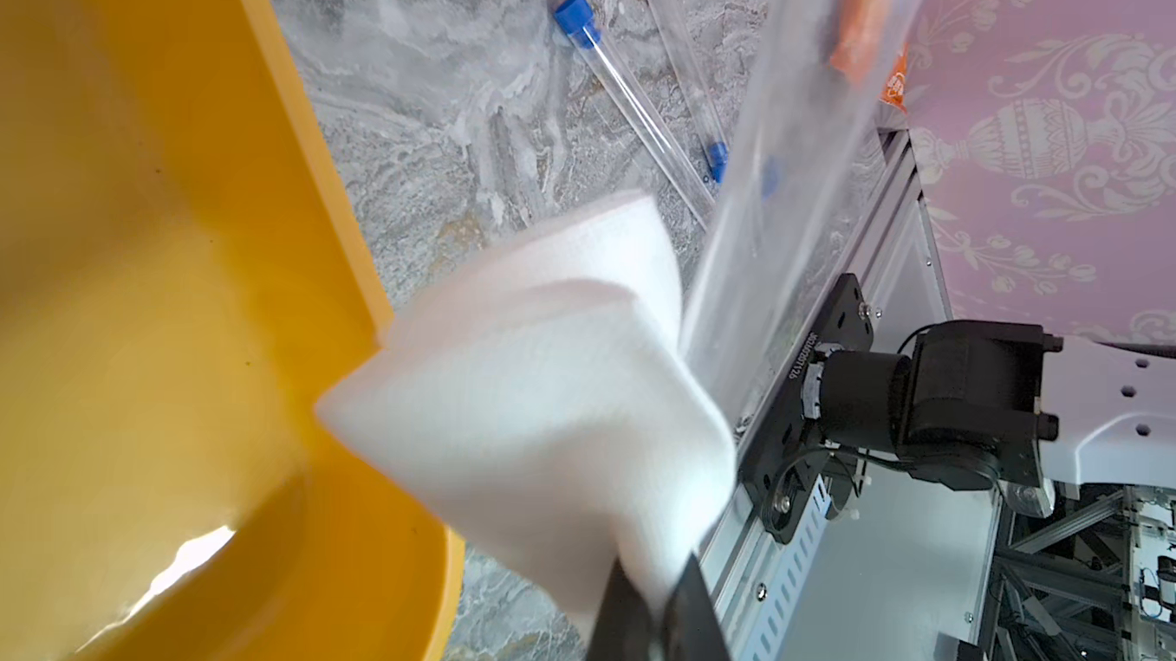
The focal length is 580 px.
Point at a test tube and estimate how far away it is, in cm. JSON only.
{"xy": [574, 16], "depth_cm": 25.8}
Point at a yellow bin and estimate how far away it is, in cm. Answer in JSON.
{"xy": [135, 584], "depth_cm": 15.0}
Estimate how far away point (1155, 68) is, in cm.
48.3
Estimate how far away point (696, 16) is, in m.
0.345
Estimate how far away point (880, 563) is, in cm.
52.1
